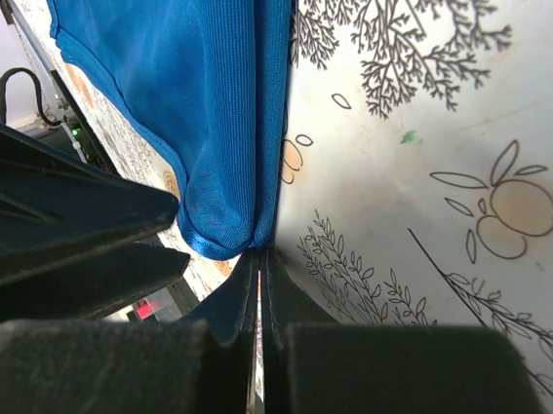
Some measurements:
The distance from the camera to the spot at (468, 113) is 6.3 cm.
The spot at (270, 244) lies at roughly 14.7 cm from the camera.
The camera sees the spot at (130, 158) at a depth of 29.2 cm.
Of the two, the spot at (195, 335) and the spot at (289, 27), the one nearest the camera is the spot at (195, 335).
